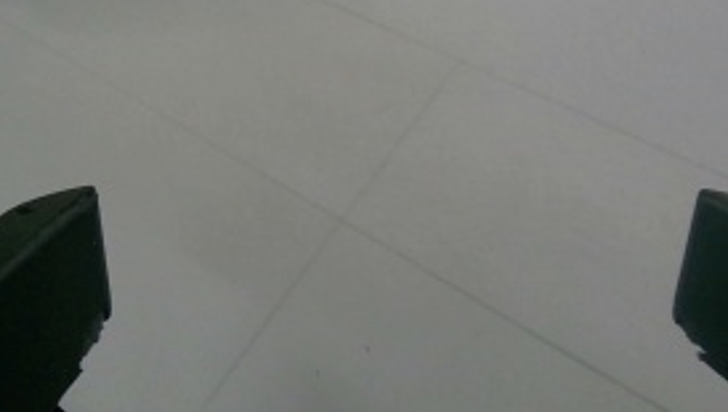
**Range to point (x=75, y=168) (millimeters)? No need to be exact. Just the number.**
237

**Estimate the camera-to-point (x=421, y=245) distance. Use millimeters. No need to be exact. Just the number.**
216

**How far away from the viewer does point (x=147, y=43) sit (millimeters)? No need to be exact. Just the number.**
267

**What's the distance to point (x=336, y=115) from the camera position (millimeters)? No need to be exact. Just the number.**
244

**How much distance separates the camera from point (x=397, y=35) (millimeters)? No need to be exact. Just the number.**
262

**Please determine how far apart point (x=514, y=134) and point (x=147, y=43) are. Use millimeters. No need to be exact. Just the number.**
173

